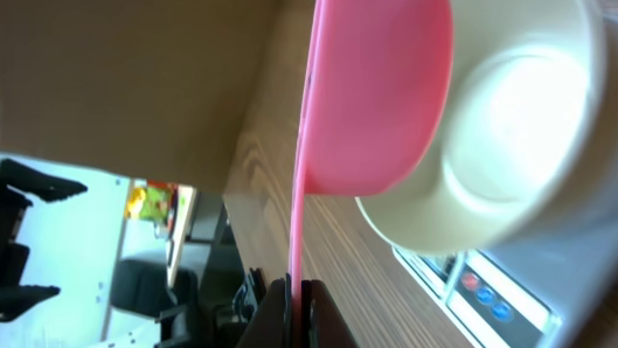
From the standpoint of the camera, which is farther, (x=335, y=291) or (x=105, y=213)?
(x=105, y=213)

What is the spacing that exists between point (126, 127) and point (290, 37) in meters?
0.47

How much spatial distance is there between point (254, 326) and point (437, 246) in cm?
15.8

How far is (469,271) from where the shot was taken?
0.890 ft

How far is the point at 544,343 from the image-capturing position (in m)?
0.22

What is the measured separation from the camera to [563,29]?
207 millimetres

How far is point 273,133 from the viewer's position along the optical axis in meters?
0.75

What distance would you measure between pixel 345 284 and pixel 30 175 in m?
0.34

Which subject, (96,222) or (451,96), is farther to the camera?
(96,222)

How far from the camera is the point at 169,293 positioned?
2.50 m

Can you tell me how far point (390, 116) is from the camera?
0.315 ft

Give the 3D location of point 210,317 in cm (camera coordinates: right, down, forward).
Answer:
(-14.7, 21.4, 57.1)

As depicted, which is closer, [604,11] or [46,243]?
[604,11]

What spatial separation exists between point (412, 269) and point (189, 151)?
2.564 feet

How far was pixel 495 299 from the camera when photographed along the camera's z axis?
0.25 metres

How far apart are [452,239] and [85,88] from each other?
2.979 feet

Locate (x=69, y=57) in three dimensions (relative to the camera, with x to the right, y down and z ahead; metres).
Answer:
(-0.537, -0.260, 0.820)

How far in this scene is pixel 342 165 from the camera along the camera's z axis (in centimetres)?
9.8

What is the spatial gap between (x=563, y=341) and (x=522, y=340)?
0.072 feet

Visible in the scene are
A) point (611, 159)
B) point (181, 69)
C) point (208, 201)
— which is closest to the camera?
point (611, 159)

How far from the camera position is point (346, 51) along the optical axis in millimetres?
89

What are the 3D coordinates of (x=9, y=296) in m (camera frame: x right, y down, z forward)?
(-0.244, 0.100, 0.304)

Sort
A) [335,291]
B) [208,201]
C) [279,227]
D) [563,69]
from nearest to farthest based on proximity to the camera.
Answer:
[563,69] → [335,291] → [279,227] → [208,201]
